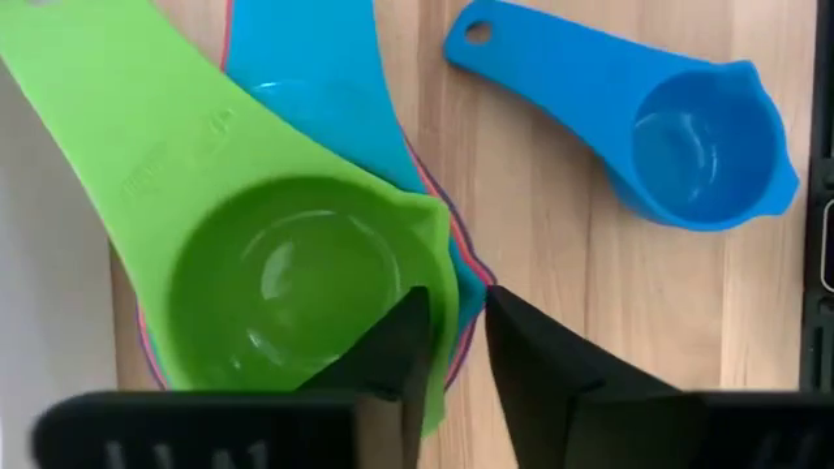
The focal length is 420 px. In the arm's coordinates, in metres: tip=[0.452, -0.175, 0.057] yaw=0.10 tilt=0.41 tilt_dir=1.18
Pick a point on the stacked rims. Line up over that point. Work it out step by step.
Stacked rims: at (454, 284)
Going straight down, the gripper lands at: (459, 312)
Offset right in the picture ≈ -0.002 m
Offset up in the picture ≈ 0.007 m
Picture right, in the arm's axes = (cos(yaw), sin(yaw)) = (cos(0.10), sin(0.10)) = (0.995, 0.100)
Picture up, in the arm's axes = (-sin(yaw), cos(yaw)) = (-0.100, 0.995)
Move = offset right × picture right + offset up × picture up = -0.002 × (0.995, 0.100) + 0.007 × (-0.100, 0.995) = (-0.003, 0.007) m
Goal = tip + move = (0.452, -0.175) + (-0.003, 0.007) = (0.449, -0.168) m
Length of the move = √((-0.003)² + 0.007²) = 0.008 m
Lined up before moving (within 0.02 m)? 0.008 < 0.02, so yes
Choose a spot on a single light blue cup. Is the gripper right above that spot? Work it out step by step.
Single light blue cup: at (690, 143)
Going straight down, the gripper lands at: (459, 312)
Offset right in the picture ≈ 0.112 m
Offset up in the picture ≈ 0.058 m
Picture right, in the arm's axes = (cos(yaw), sin(yaw)) = (cos(0.10), sin(0.10)) = (0.995, 0.100)
Picture up, in the arm's axes = (-sin(yaw), cos(yaw)) = (-0.100, 0.995)
Move = offset right × picture right + offset up × picture up = 0.112 × (0.995, 0.100) + 0.058 × (-0.100, 0.995) = (0.106, 0.069) m
Goal = tip + move = (0.452, -0.175) + (0.106, 0.069) = (0.558, -0.106) m
Length of the move = √(0.106² + 0.069²) = 0.126 m
Lined up (within 0.02 m)? 0.126 ≥ 0.02, so no
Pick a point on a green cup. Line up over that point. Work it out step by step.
Green cup: at (282, 272)
Going straight down, the gripper lands at: (459, 312)
Offset right in the picture ≈ -0.046 m
Offset up in the picture ≈ 0.010 m
Picture right, in the arm's axes = (cos(yaw), sin(yaw)) = (cos(0.10), sin(0.10)) = (0.995, 0.100)
Picture up, in the arm's axes = (-sin(yaw), cos(yaw)) = (-0.100, 0.995)
Move = offset right × picture right + offset up × picture up = -0.046 × (0.995, 0.100) + 0.010 × (-0.100, 0.995) = (-0.047, 0.005) m
Goal = tip + move = (0.452, -0.175) + (-0.047, 0.005) = (0.405, -0.170) m
Length of the move = √((-0.047)² + 0.005²) = 0.047 m
Lined up before moving (within 0.02 m)? 0.047 ≥ 0.02, so no
